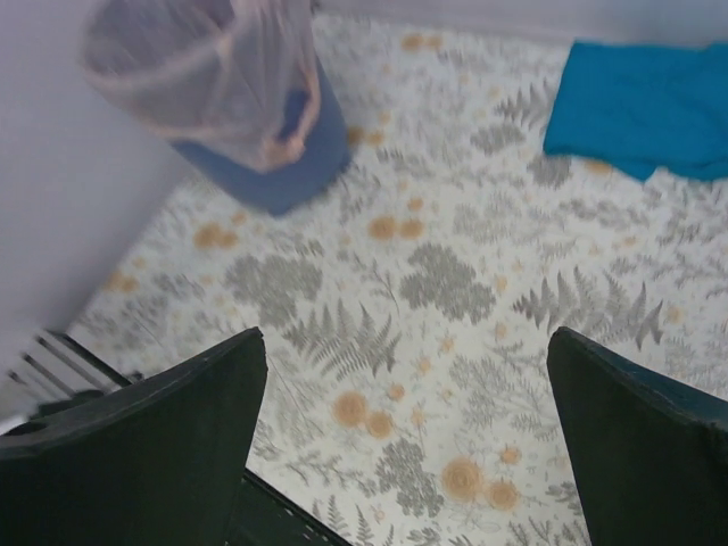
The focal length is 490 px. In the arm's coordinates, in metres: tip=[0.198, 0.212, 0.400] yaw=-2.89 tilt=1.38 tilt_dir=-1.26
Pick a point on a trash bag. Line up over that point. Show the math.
Trash bag: at (197, 63)
Spot straight below the gripper: (522, 479)
Gap right in the image ≈ -0.233 m
Gap up in the image ≈ 0.334 m
Image right, in the arm's axes = (cos(yaw), sin(yaw)) = (cos(-2.89), sin(-2.89)) = (-0.969, -0.249)
Image up, in the arm's axes = (-sin(yaw), cos(yaw)) = (0.249, -0.969)
Move = gap right × image right + gap up × image up = -0.233 × (-0.969, -0.249) + 0.334 × (0.249, -0.969) = (0.309, -0.266) m
Goal = tip + move = (0.198, 0.212) + (0.309, -0.266) = (0.507, -0.054) m
Distance to move = √(0.309² + (-0.266)²) = 0.408 m
Lined up already (within 0.02 m)? 0.408 ≥ 0.02, so no
